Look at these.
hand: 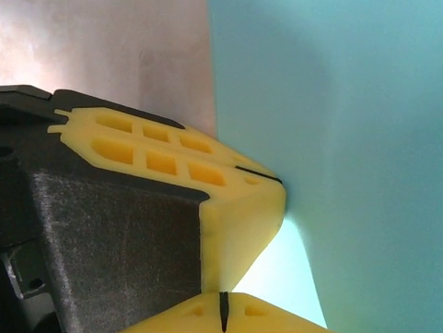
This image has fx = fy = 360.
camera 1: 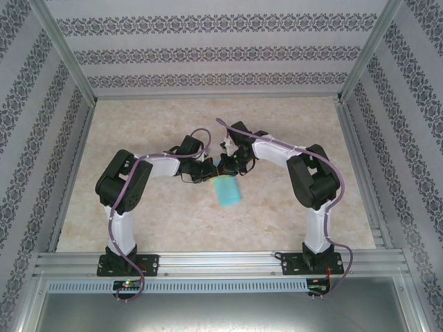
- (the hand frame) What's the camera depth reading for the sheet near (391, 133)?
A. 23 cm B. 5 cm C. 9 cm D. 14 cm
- C
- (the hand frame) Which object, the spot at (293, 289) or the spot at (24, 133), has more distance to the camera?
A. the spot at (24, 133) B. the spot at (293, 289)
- B
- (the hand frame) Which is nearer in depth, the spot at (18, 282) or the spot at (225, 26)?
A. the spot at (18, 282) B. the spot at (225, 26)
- A
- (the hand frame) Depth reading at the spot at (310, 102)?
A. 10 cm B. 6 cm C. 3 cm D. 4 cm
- A
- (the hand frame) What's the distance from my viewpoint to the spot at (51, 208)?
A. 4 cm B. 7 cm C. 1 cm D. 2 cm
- B
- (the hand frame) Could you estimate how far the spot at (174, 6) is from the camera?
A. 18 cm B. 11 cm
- B
